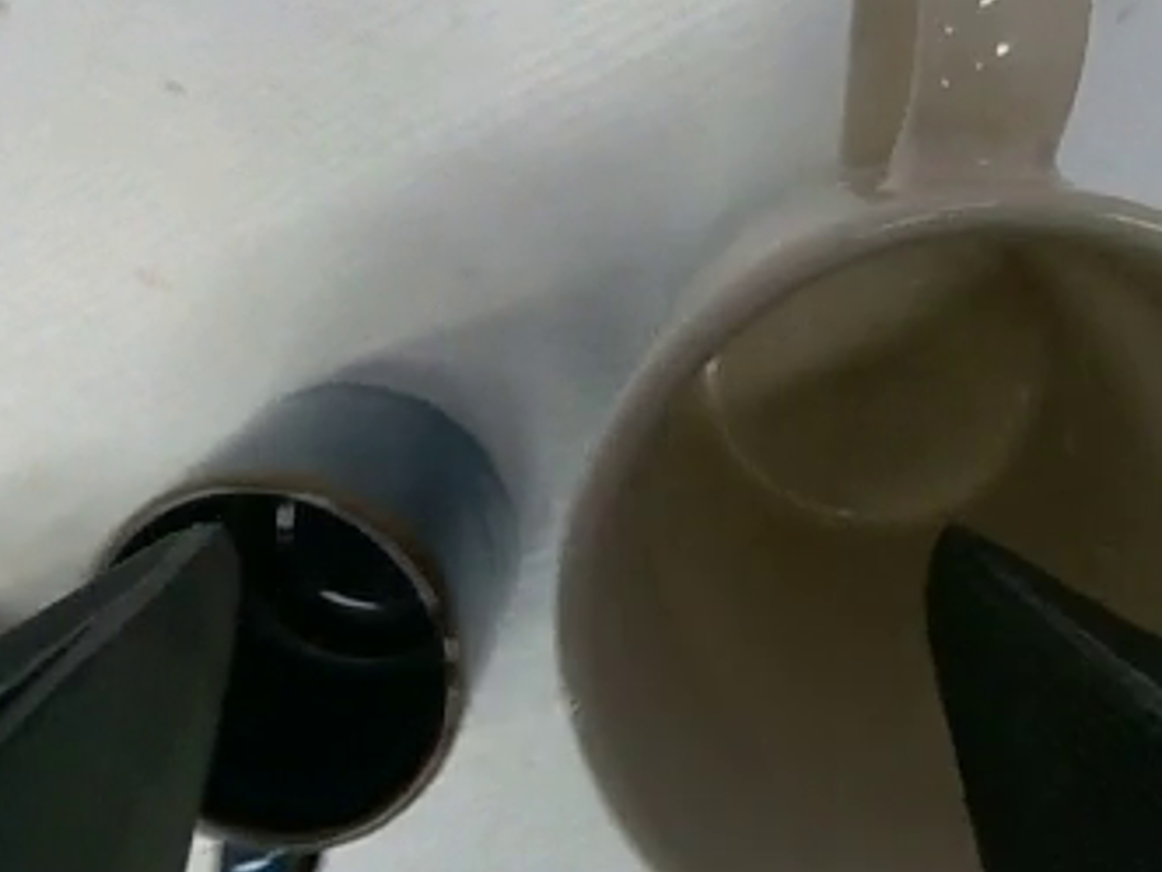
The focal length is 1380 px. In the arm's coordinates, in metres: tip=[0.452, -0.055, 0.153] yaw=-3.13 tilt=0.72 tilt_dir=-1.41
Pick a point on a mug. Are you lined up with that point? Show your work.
Mug: pixel (950, 337)
Spot straight below the gripper: (571, 509)
Error right in the image: about 0.057 m
Error up in the image: about -0.001 m
Image right, in the arm's axes = (cos(yaw), sin(yaw)) = (cos(-3.13), sin(-3.13)) = (-1.000, -0.012)
Image up, in the arm's axes = (-sin(yaw), cos(yaw)) = (0.012, -1.000)
Move = error right * image right + error up * image up = 0.057 * (-1.000, -0.012) + (-0.001) * (0.012, -1.000) = (-0.057, 0.000) m
Goal = tip + move = (0.452, -0.055) + (-0.057, 0.000) = (0.395, -0.055) m
Length of the move = sqrt((-0.057)^2 + 0.000^2) = 0.057 m
Lined up (within 0.02 m)? 0.057 >= 0.02, so no
